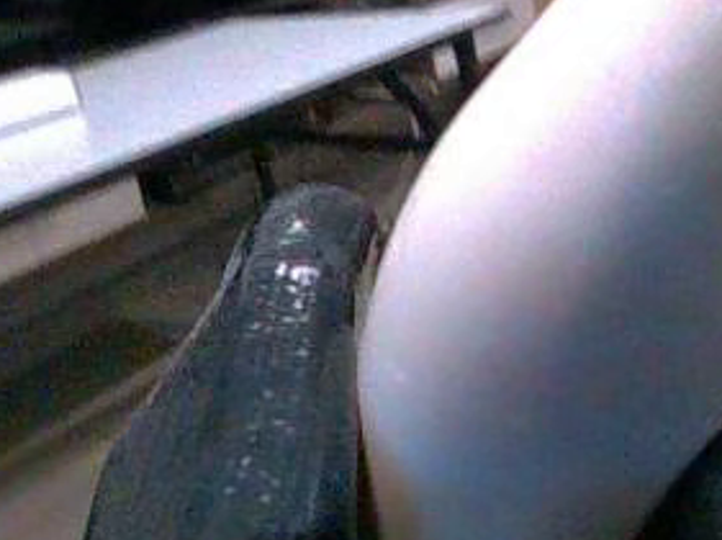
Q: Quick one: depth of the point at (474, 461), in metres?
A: The camera is 0.063 metres from the point at (474, 461).
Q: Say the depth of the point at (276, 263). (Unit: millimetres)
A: About 74 millimetres.
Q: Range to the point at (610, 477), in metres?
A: I'd estimate 0.062 metres.
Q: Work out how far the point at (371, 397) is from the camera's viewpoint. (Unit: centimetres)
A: Around 6.7 centimetres.
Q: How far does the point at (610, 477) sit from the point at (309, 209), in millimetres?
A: Just about 33 millimetres.
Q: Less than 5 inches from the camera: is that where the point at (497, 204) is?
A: Yes
